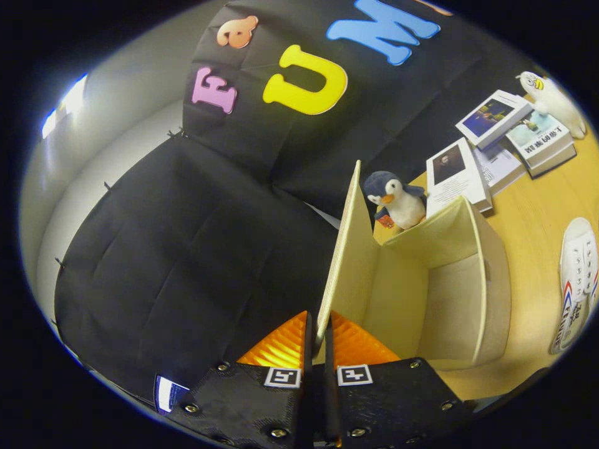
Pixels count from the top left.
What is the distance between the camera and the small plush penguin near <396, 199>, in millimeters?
508 millimeters

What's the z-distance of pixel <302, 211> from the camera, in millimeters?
1170 millimeters

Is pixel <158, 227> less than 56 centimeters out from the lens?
no

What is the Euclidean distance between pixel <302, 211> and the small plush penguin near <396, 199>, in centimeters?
71 centimeters

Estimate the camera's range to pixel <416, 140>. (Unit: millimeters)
642 millimeters

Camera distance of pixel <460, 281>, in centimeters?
28 centimeters

